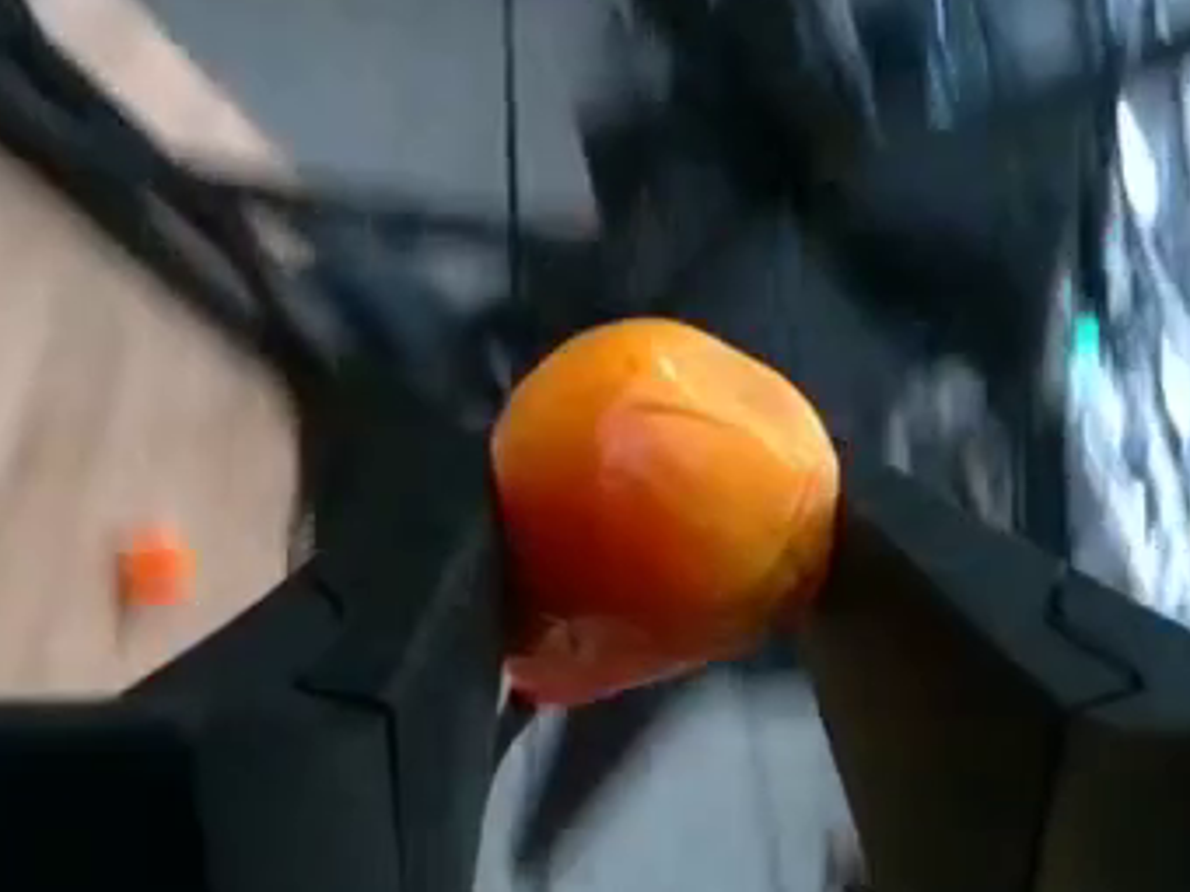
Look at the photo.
Question: 50 mm wide hole, the orange fruit at (666, 473) pass or not
a: Yes
b: No
Answer: a

